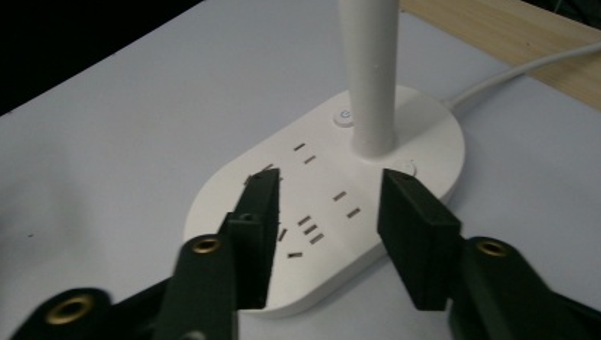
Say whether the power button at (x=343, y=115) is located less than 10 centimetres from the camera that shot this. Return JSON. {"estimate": false}
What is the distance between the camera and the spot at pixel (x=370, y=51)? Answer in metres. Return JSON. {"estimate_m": 0.123}
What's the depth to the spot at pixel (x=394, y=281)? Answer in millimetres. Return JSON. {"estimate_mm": 178}
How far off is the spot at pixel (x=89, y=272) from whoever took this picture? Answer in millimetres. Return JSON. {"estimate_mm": 226}
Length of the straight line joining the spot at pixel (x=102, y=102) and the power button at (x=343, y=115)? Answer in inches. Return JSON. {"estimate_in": 10.6}
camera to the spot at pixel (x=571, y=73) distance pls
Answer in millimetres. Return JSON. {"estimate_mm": 244}
